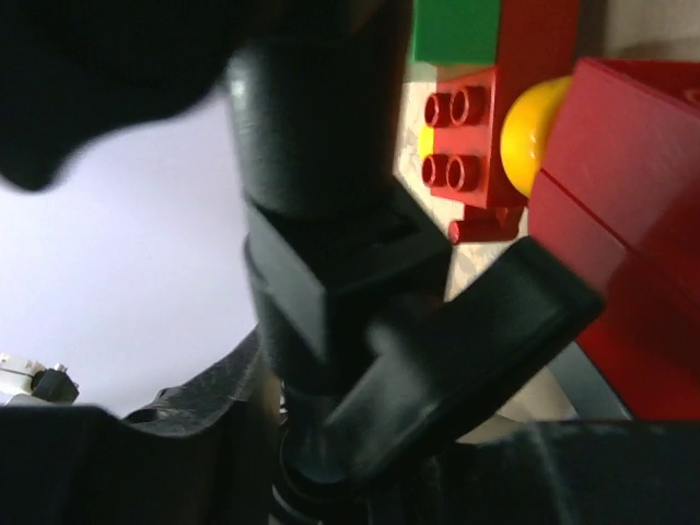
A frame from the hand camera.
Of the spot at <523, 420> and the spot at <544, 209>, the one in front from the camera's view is the spot at <544, 209>.
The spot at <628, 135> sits 2.7 inches from the camera.
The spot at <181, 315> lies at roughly 31.2 inches from the camera.
